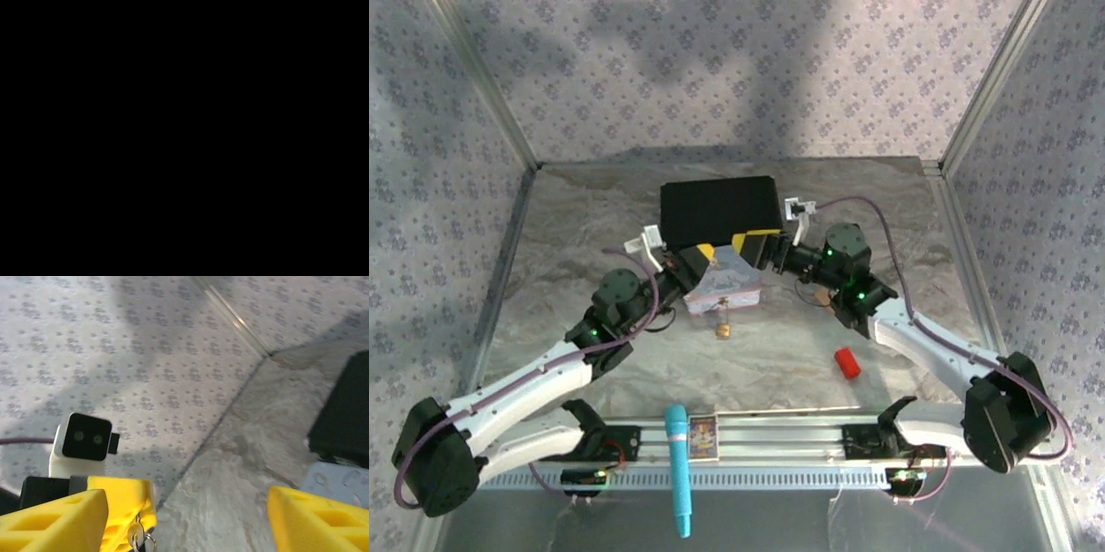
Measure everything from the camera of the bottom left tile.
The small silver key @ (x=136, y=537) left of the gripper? Yes.
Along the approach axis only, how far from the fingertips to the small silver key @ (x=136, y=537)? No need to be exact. Approximately 0.03m.
